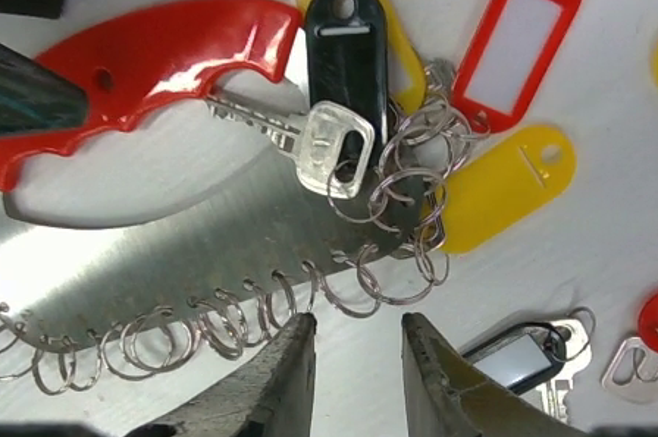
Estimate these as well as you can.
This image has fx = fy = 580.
Q: If I put my fingers on the right side of the silver key at pixel (312, 138), from the camera's view, are they between the silver key at pixel (312, 138) and the yellow key at pixel (530, 167)?
A: Yes
Q: Trimming a strip off just one side edge, which side, right or left, would you crop to cut out the silver key at pixel (312, 138) but keep the yellow key at pixel (530, 167)?
A: Left
